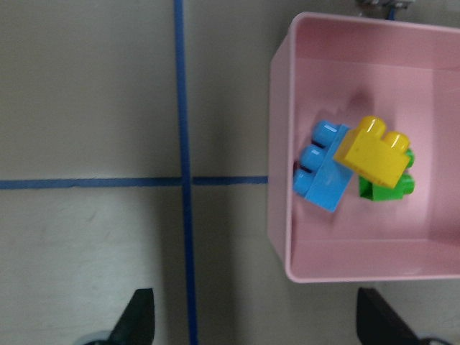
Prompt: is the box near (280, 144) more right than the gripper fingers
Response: Yes

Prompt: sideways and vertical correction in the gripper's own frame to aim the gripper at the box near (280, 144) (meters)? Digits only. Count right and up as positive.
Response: (0.035, 0.066)

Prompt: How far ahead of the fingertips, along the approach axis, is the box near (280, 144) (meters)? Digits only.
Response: 0.180

